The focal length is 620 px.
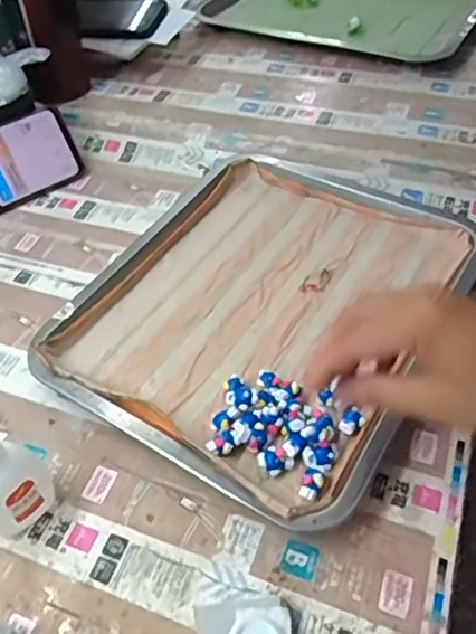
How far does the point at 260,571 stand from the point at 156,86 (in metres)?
0.529

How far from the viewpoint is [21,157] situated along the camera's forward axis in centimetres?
59.2

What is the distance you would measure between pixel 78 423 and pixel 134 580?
117 mm

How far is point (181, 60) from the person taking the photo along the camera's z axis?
0.732 meters

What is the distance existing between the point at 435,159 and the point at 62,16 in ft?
1.330

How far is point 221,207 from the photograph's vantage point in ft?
1.898

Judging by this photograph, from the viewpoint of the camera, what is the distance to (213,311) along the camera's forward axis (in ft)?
1.651

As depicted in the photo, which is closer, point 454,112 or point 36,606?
point 36,606

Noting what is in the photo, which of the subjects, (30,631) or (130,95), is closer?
(30,631)

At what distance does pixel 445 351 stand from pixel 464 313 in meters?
0.024

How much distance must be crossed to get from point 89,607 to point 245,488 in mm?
108

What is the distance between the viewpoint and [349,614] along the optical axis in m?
0.355

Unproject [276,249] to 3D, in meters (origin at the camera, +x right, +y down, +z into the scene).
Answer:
(0.034, -0.059, 0.545)

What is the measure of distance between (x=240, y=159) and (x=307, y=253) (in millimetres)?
128

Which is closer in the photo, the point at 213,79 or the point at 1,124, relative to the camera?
the point at 1,124

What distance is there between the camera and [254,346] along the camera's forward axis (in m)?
0.478

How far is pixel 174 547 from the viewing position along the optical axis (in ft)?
1.258

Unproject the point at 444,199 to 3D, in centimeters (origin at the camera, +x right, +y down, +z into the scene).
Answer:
(18.7, -10.7, 56.2)

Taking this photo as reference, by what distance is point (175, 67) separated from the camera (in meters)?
0.722

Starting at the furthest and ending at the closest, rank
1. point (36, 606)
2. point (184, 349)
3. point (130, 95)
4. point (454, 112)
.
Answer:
point (130, 95) → point (454, 112) → point (184, 349) → point (36, 606)

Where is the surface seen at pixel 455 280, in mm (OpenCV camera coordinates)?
(175, -30, 506)

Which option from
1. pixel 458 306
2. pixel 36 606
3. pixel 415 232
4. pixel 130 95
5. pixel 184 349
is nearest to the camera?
pixel 458 306

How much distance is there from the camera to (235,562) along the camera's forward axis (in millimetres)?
376
